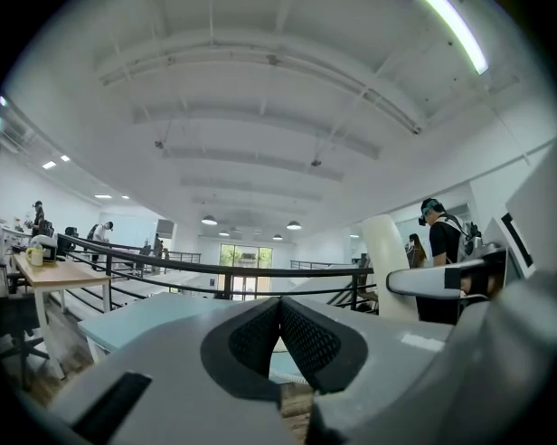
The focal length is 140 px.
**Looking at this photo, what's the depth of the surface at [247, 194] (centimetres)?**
532.9 centimetres

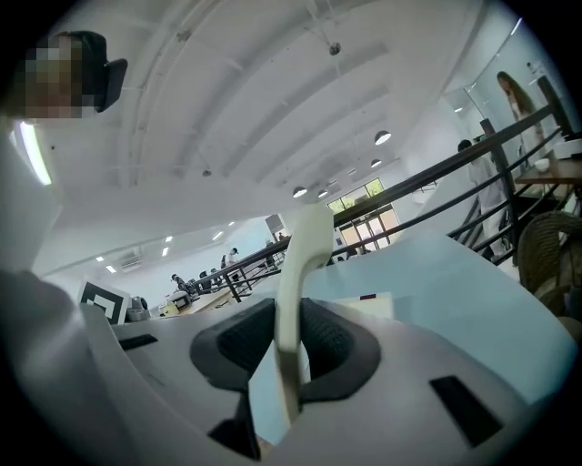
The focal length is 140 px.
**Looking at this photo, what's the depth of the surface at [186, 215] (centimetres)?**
312.8 centimetres

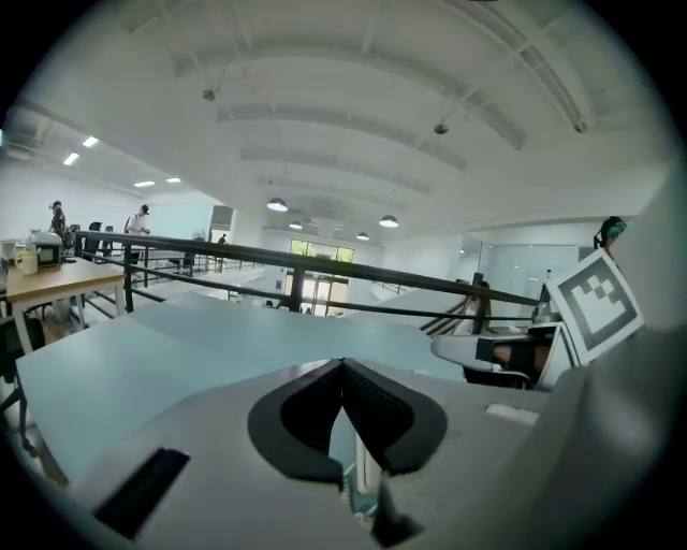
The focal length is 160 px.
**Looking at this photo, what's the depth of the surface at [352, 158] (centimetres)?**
357.1 centimetres

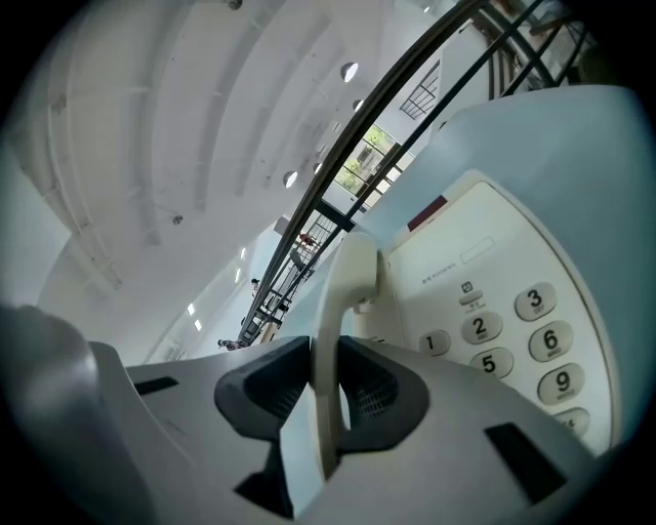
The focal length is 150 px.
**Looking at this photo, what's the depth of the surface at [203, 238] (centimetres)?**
323.5 centimetres

